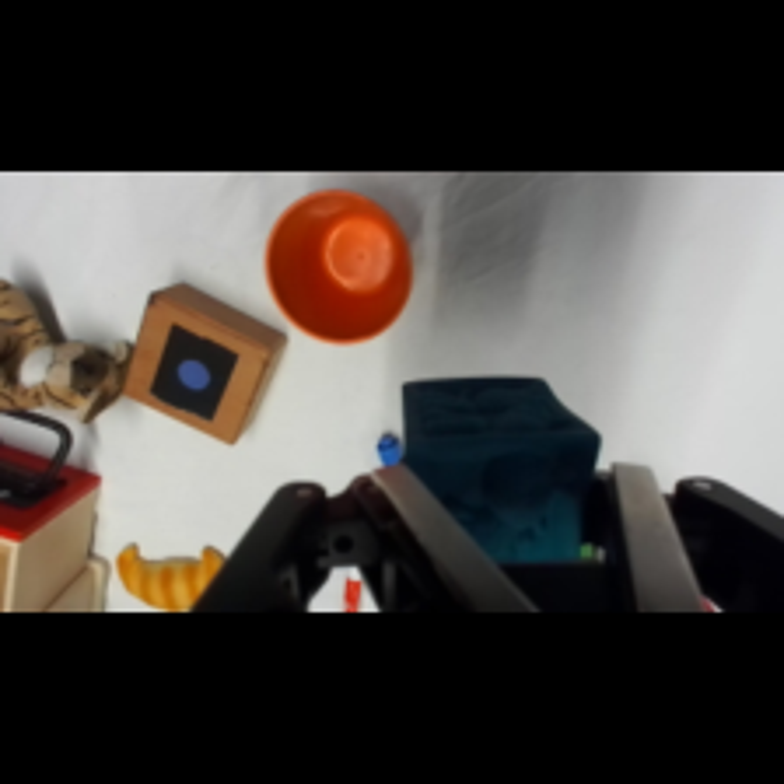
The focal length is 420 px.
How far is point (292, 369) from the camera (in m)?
0.333
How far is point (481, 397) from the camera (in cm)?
14.4
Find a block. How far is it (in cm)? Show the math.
Position in the image: (201, 362)
Edge pixels: (142, 334), (265, 391)
Size in pixels = √((265 − 142)² + (391 − 334)²) = 136 px
Real size ≈ 9.1 cm
Depth = focal length × real size ÷ size in pixels = 420 × 9.1 ÷ 136 = 28.1 cm
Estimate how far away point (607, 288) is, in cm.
29.2
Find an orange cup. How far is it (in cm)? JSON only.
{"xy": [337, 264], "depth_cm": 29.6}
